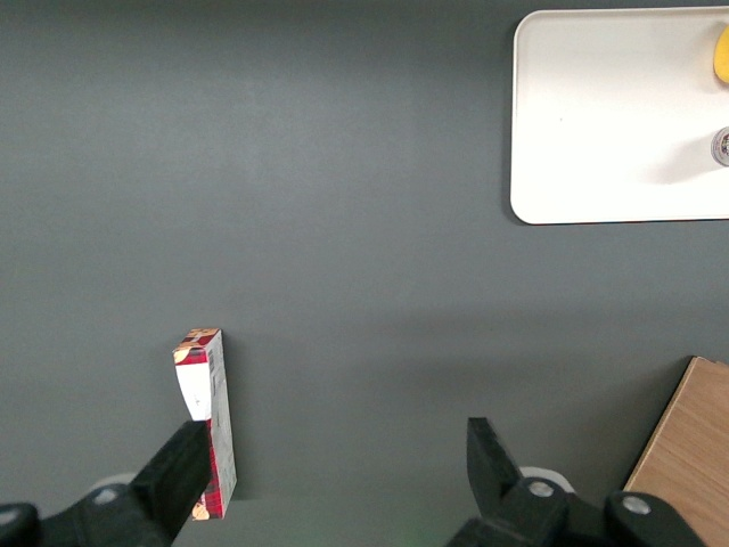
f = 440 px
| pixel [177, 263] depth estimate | 23.3 inches. |
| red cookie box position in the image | [220, 413] |
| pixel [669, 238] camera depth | 24.0 inches. |
